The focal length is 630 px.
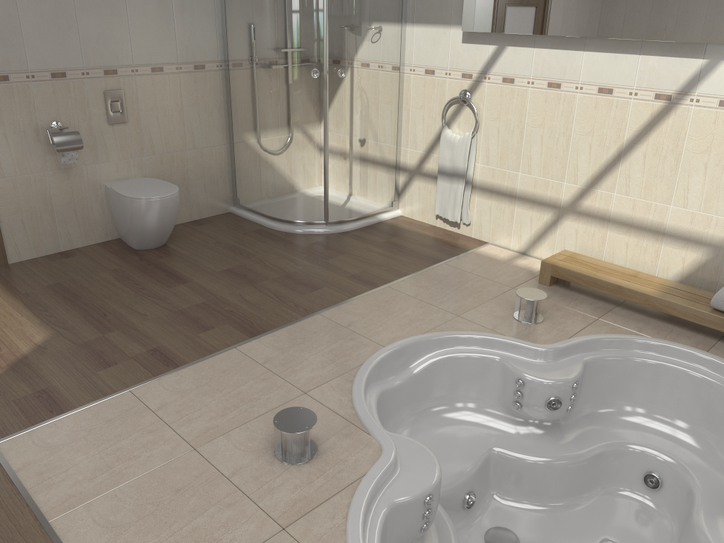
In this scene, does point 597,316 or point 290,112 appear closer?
point 597,316

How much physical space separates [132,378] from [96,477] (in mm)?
592

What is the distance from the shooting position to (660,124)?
3.19 meters

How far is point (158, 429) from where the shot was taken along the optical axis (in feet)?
7.48

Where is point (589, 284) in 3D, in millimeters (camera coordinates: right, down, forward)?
(1207, 69, 3330)

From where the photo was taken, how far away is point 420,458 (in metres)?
2.23

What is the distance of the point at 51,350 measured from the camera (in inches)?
109

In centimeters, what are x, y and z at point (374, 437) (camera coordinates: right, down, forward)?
(4, 59, 225)

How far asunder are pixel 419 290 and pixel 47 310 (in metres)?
1.91

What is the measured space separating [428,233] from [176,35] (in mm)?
2076

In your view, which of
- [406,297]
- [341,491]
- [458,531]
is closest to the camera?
[341,491]

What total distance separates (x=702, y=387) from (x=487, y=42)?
7.42 ft

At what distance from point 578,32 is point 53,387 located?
3025mm

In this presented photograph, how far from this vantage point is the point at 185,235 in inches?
164

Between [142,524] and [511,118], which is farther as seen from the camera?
[511,118]

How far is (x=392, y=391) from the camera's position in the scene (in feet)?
9.15

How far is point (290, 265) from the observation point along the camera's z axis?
3.73 m

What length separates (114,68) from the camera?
148 inches

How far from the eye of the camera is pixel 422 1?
402 cm

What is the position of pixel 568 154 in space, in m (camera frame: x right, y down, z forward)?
(1.18, -0.67, 3.59)

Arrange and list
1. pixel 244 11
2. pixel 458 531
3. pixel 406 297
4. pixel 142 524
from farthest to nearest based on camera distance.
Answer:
pixel 244 11 → pixel 406 297 → pixel 458 531 → pixel 142 524

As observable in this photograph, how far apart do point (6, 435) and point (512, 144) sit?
3.03 metres

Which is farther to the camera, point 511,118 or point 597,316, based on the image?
point 511,118
